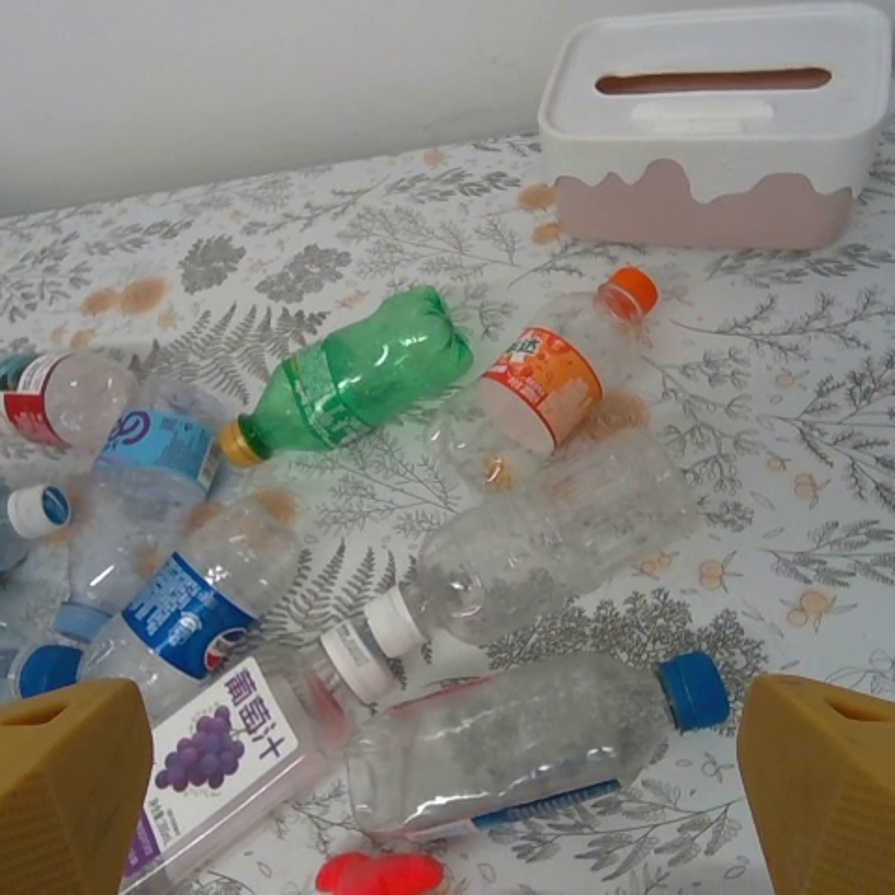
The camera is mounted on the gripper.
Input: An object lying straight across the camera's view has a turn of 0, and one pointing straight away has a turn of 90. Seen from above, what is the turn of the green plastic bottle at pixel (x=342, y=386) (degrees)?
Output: 24
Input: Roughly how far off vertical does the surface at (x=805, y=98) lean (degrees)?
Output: 84
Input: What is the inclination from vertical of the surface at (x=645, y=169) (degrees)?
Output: 3
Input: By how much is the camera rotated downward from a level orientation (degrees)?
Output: 56
